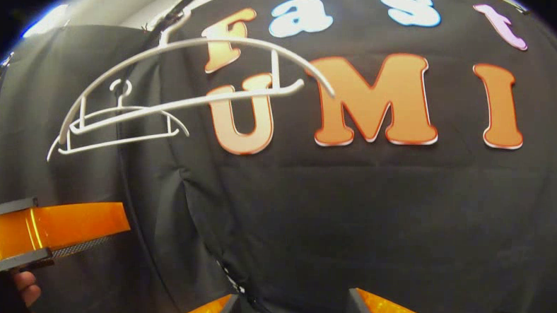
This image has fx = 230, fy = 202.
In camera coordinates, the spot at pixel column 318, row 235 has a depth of 64.3 centimeters.
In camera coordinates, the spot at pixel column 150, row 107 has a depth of 75.6 centimeters.
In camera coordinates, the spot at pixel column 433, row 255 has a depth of 48.1 centimeters.
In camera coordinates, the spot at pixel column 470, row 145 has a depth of 46.6 centimeters.
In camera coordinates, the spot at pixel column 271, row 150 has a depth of 71.7 centimeters.
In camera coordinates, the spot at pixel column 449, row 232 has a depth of 47.2 centimeters.
